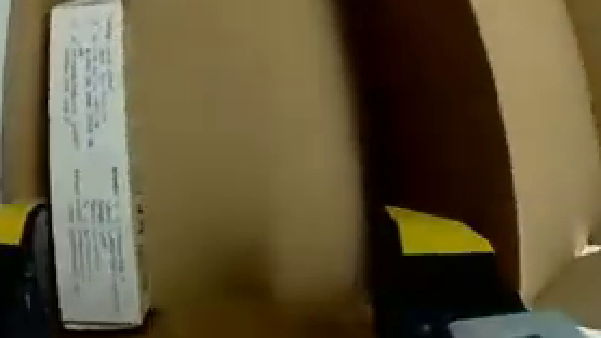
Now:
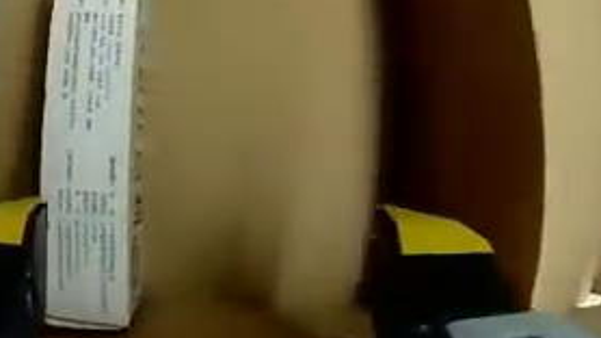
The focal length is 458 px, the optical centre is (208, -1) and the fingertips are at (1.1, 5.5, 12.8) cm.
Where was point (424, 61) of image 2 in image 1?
[388, 62]
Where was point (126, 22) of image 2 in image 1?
[114, 54]
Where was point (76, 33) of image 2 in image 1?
[72, 66]
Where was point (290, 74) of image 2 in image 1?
[267, 86]
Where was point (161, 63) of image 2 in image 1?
[148, 87]
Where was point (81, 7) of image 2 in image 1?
[74, 44]
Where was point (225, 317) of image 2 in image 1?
[234, 305]
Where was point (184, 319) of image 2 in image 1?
[195, 311]
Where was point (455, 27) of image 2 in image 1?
[409, 28]
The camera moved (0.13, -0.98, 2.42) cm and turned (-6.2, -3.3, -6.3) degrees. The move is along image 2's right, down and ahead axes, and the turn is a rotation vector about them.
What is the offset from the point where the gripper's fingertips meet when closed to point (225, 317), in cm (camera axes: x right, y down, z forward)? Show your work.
Same point in image 1: (234, 305)
Lens distortion: significant, but it mostly cancels in the depth
Corrected for the turn = (234, 305) rotated by (6.2, 3.3, 6.3) degrees = (229, 241)
Disparity in y = 241 − 317 = -76 px
Pixels from centre = 241 − (-1) = 242 px
Depth = (focal length × move down − pixels from centre × move ahead) ÷ disparity = (458 × (-0.98) − 242 × 2.42) ÷ (-76) = (-448.84 − 585.64) ÷ (-76) = -1034.48 ÷ (-76) = 13.6 cm
Right of the camera ≈ 0.6 cm
Down from the camera ≈ 11.4 cm
Offset = (right, down, depth) − fingertips = (0.6, 11.4, 13.6) − (1.1, 5.5, 12.8) = (-0.5, 5.9, 0.8) cm
Between the fingers? no
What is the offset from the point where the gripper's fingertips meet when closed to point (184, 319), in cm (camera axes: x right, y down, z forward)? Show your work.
Same point in image 1: (195, 311)
Lens distortion: significant, but it mostly cancels in the depth
Corrected for the turn = (195, 311) rotated by (6.2, 3.3, 6.3) degrees = (192, 241)
Disparity in y = 241 − 319 = -78 px
Pixels from centre = 241 − (-1) = 242 px
Depth = (focal length × move down − pixels from centre × move ahead) ÷ disparity = (458 × (-0.98) − 242 × 2.42) ÷ (-78) = (-448.84 − 585.64) ÷ (-78) = -1034.48 ÷ (-78) = 13.3 cm
Right of the camera ≈ -0.8 cm
Down from the camera ≈ 11.3 cm
Offset = (right, down, depth) − fingertips = (-0.8, 11.3, 13.3) − (1.1, 5.5, 12.8) = (-1.9, 5.8, 0.5) cm
Between the fingers? no
